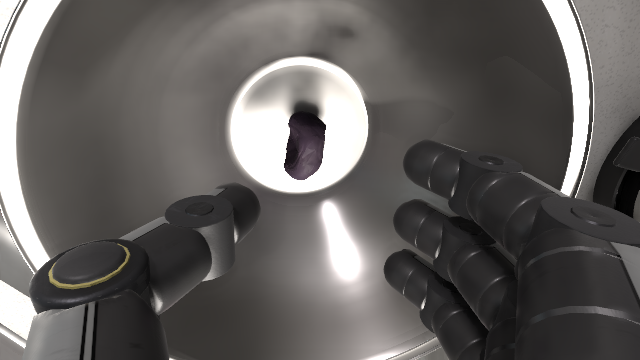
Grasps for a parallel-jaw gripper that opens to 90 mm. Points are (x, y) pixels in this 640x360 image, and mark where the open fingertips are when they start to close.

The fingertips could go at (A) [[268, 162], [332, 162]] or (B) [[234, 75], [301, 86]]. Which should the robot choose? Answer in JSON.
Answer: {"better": "A", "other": "misses"}

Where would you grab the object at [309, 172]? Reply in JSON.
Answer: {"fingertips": [[274, 137], [333, 144]]}

